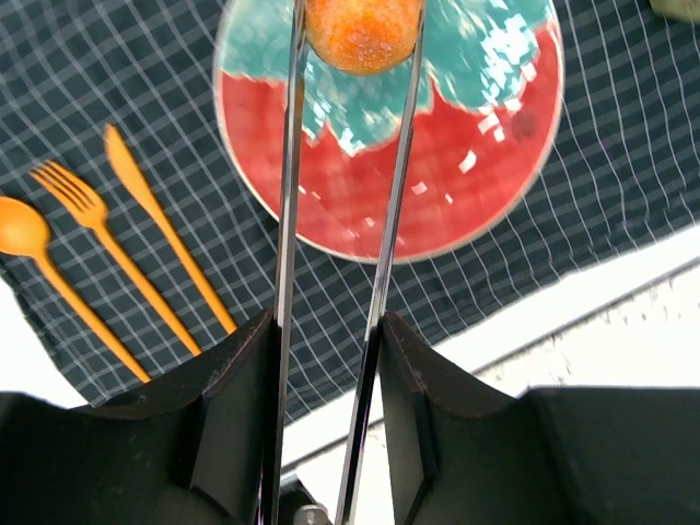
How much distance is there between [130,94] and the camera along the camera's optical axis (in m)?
0.271

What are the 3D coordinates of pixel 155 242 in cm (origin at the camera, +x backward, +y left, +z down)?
(-30.5, 13.6, -1.9)

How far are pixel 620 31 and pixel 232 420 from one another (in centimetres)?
34.2

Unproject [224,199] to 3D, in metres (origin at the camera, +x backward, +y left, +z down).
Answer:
(-0.297, 0.084, -0.048)

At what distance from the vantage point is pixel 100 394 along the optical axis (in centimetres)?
33.3

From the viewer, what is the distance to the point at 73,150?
28.2 cm

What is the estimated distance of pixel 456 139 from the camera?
0.948 ft

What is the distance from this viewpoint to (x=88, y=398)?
33.3 centimetres

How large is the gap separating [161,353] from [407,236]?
0.684ft

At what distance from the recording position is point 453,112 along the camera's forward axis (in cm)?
28.5

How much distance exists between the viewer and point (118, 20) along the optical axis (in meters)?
0.256

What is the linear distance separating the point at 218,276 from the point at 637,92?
1.067ft

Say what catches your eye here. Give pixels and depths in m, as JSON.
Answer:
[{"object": "orange spoon", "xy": [27, 230], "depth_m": 0.290}]

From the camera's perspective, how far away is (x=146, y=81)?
10.61 inches

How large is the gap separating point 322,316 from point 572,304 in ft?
0.665

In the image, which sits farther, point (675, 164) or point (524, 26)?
point (675, 164)

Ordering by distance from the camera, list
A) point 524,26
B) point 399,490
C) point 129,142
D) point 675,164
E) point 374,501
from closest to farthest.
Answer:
point 399,490 → point 524,26 → point 129,142 → point 675,164 → point 374,501

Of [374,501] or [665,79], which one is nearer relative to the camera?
[665,79]
